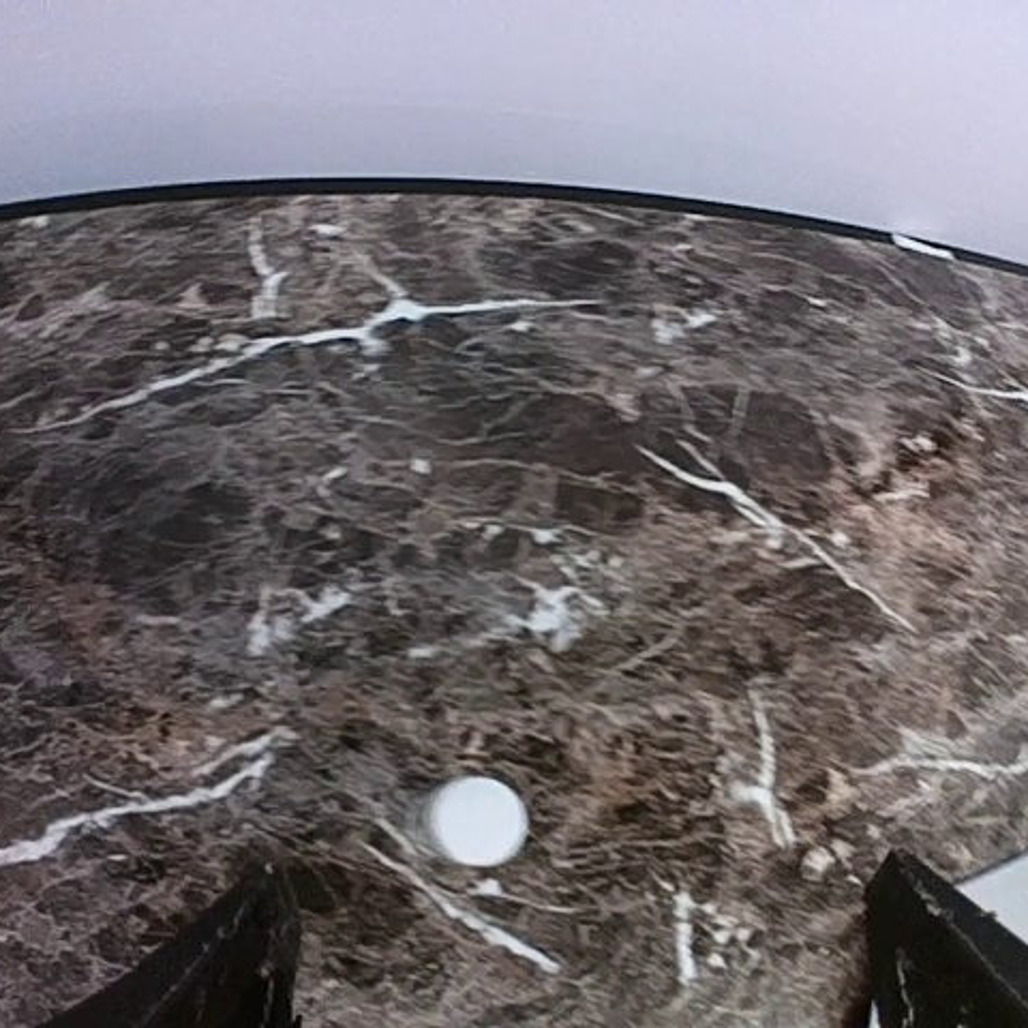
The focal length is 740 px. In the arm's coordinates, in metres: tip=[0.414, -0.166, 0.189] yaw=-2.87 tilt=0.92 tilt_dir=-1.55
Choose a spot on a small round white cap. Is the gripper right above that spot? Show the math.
Small round white cap: pixel (474, 819)
Going straight down, the gripper lands at: (433, 873)
Gap right in the picture ≈ -0.001 m
Gap up in the picture ≈ 0.017 m
Picture right, in the arm's axes = (cos(yaw), sin(yaw)) = (cos(-2.87), sin(-2.87)) = (-0.963, -0.268)
Picture up, in the arm's axes = (-sin(yaw), cos(yaw)) = (0.268, -0.963)
Move = gap right × picture right + gap up × picture up = -0.001 × (-0.963, -0.268) + 0.017 × (0.268, -0.963) = (0.006, -0.016) m
Target = tip + move = (0.414, -0.166) + (0.006, -0.016) = (0.420, -0.182) m
Distance to move = √(0.006² + (-0.016)²) = 0.017 m
Lined up (within 0.02 m)? 0.017 < 0.02, so yes
